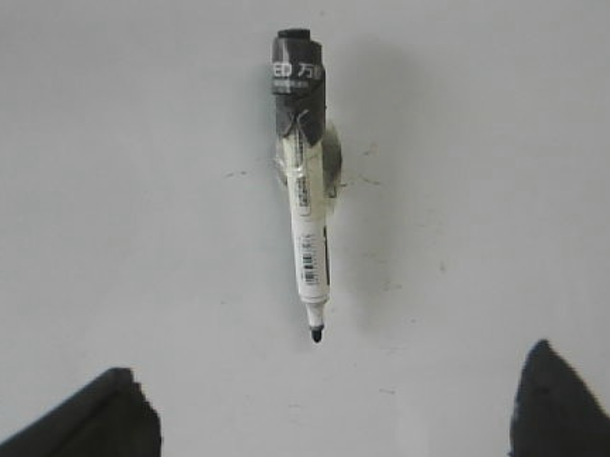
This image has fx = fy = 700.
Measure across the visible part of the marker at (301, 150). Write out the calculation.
Physical size ≈ 13.3 cm
Edge pixels: (295, 28), (311, 336)
Size in pixels = √((311 − 295)² + (336 − 28)²) = 308 px
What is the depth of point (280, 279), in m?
0.324
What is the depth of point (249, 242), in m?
0.317
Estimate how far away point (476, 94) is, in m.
0.297
